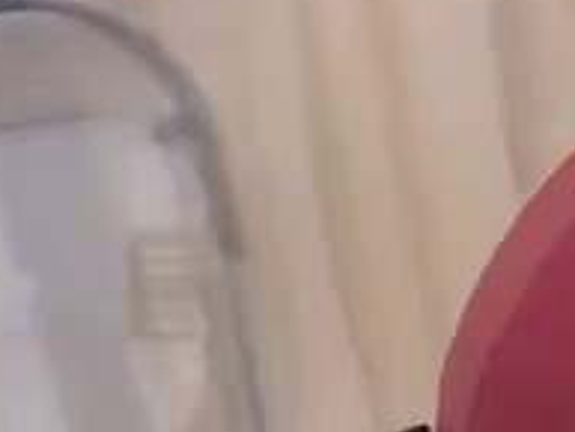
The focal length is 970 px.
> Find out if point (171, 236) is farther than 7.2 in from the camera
Yes
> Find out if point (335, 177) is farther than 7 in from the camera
Yes
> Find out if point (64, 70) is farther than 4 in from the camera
Yes
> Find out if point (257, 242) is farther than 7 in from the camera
Yes
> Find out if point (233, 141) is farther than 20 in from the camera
No
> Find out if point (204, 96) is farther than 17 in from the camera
No
